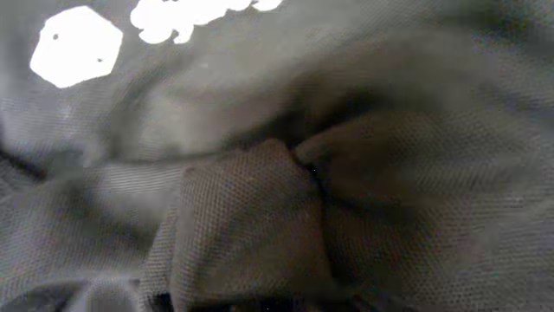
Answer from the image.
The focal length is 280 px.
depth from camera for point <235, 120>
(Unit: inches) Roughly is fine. It's 4 inches away.
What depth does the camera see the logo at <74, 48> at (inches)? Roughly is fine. Looks like 4 inches.
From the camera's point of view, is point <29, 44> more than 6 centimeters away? yes
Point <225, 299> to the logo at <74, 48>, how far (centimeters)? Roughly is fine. roughly 11 centimeters
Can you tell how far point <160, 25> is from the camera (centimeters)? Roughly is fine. Point <160, 25> sits about 10 centimeters away.
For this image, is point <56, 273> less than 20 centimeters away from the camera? yes
